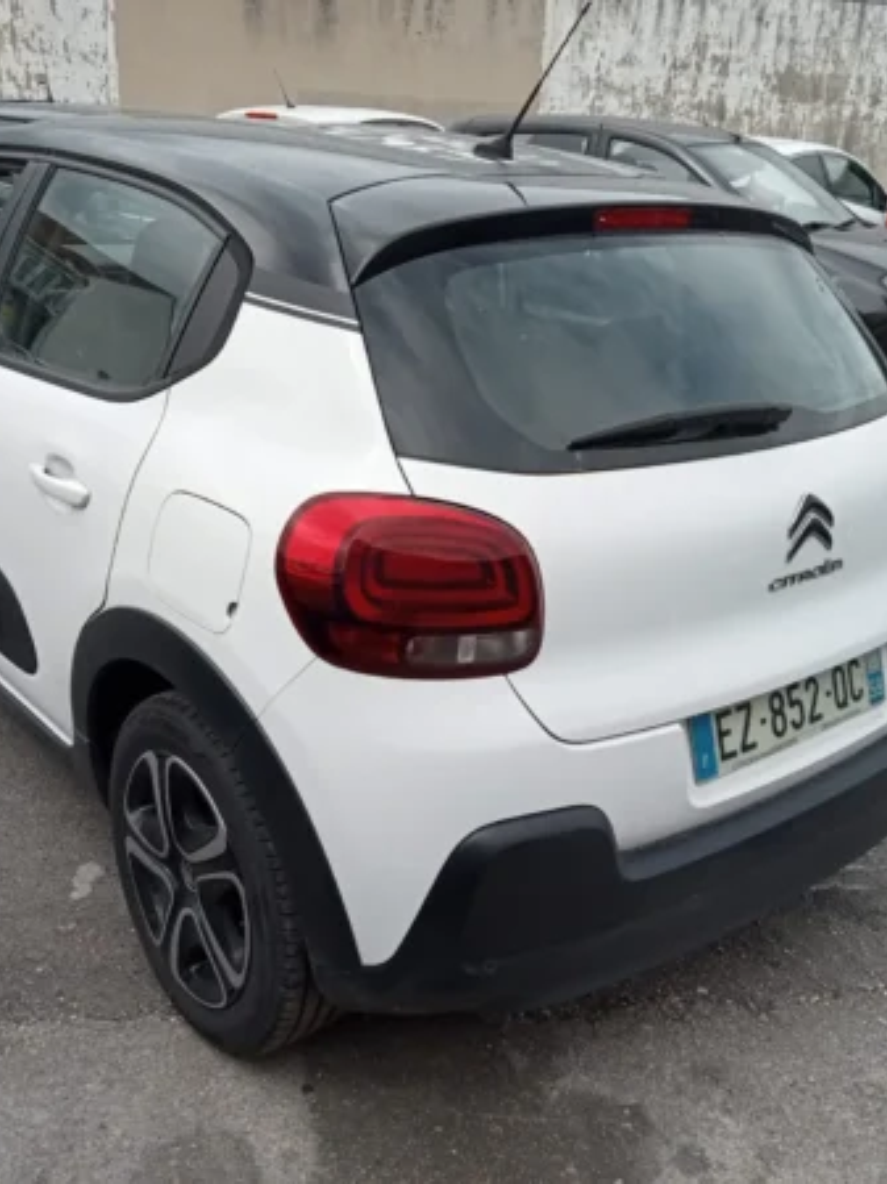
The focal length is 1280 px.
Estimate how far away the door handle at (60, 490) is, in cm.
224.9
